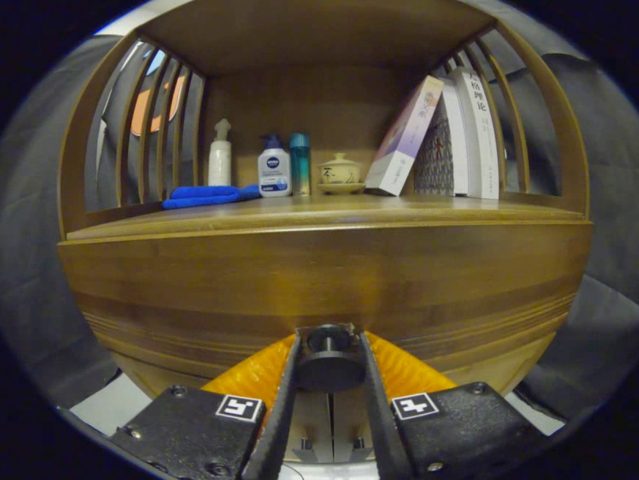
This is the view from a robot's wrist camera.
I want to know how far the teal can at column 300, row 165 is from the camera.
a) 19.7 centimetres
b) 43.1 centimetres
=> b) 43.1 centimetres
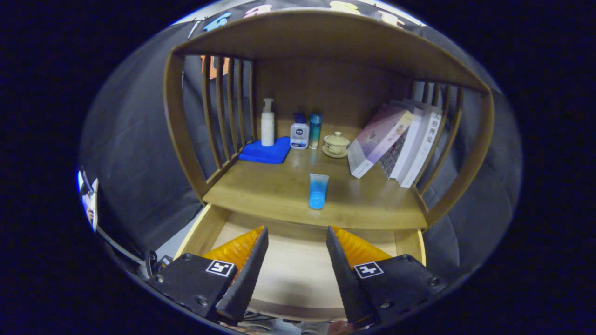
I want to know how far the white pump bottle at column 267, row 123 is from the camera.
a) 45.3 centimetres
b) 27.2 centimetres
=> a) 45.3 centimetres
